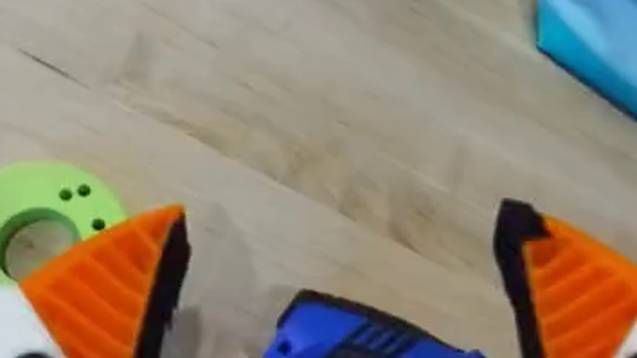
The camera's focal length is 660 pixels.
Q1. What's the z-distance of point <270, 274> from the camera?
1) 65.5 in
2) 30.5 in
3) 14.2 in
A1. 3)

Q2. distance camera point <279, 335>
1) 12.7 in
2) 9.0 in
A2. 1)

Q3. please estimate depth for point <132, 81>
1) 114.6 in
2) 58.0 in
3) 29.4 in
4) 14.9 in
A3. 4)

